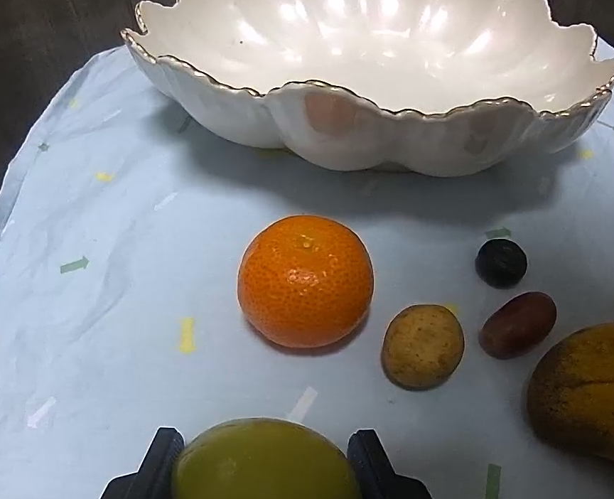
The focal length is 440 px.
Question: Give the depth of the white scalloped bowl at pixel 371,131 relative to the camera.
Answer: 147 millimetres.

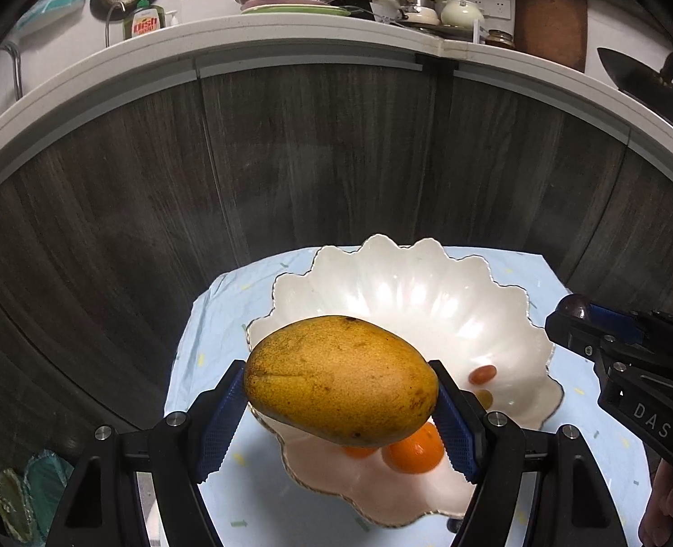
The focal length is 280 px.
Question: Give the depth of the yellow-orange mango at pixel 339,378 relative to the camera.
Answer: 84 millimetres.

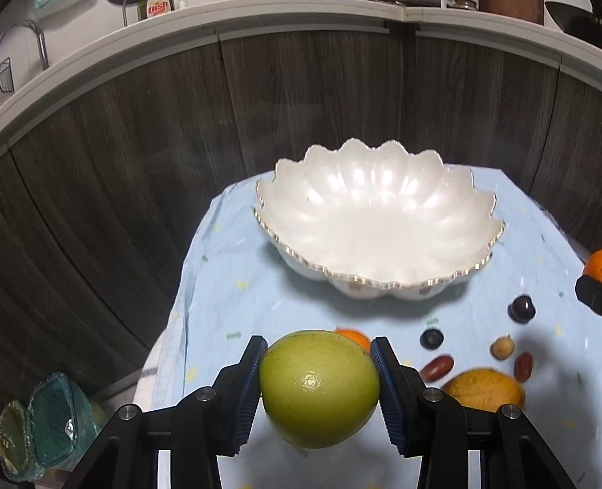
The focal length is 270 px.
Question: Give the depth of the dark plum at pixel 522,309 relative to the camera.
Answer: 203 millimetres.

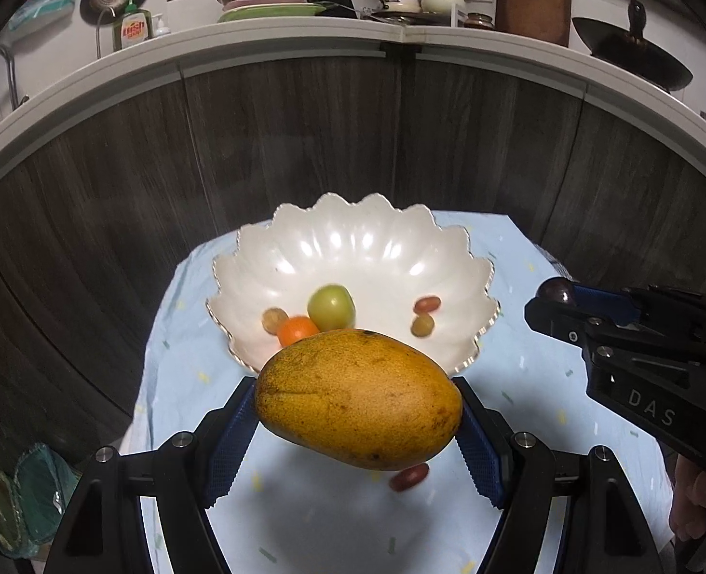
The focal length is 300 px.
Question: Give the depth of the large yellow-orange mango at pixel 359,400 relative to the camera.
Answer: 84 millimetres.

